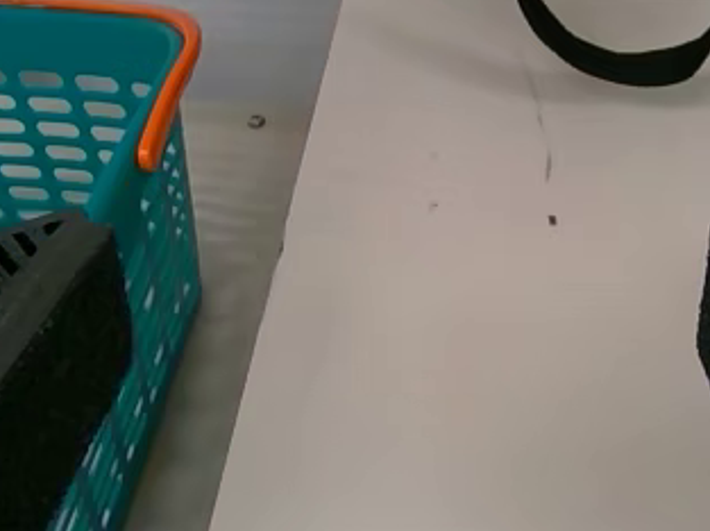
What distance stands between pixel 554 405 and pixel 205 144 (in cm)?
39.2

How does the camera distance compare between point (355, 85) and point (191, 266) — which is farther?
point (191, 266)

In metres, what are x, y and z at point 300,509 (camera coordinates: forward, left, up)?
(0.353, 0.019, -0.091)

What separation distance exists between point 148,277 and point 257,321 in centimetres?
12.4

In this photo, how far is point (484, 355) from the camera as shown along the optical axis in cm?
38.4

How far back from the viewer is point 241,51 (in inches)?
34.65

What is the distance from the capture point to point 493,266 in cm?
41.1

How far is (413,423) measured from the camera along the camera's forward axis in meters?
0.37

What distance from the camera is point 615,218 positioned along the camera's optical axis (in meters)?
0.42

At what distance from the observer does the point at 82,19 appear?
48.2 cm

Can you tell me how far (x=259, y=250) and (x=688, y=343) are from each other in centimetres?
31.6

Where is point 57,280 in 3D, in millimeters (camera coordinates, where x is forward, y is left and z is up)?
(107, 34, -1)

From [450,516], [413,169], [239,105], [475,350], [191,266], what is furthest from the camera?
[239,105]

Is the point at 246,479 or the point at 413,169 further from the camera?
the point at 413,169

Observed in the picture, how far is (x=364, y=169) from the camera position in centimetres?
45.3

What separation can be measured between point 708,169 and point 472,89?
0.14 metres

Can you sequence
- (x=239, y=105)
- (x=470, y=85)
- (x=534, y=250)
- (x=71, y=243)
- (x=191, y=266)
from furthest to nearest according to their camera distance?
(x=239, y=105) > (x=191, y=266) > (x=470, y=85) > (x=534, y=250) > (x=71, y=243)

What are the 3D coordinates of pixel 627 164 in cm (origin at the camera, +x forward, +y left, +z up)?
(44.1, -14.0, 5.1)

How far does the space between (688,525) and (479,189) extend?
18.3 centimetres

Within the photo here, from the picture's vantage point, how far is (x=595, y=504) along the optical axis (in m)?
0.34

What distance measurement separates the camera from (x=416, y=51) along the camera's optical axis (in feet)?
1.66

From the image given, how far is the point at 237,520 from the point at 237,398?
19.6 cm

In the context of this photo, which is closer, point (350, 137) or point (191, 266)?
point (350, 137)
